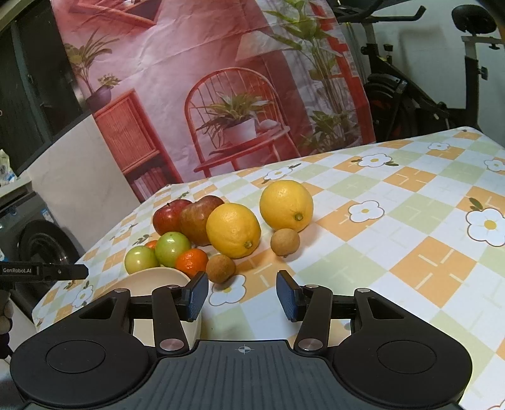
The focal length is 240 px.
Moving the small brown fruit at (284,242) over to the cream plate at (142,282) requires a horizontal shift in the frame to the left.
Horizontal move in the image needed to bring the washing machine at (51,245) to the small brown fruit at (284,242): right.
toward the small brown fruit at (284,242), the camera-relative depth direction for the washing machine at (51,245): closer
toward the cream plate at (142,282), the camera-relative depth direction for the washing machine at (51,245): closer
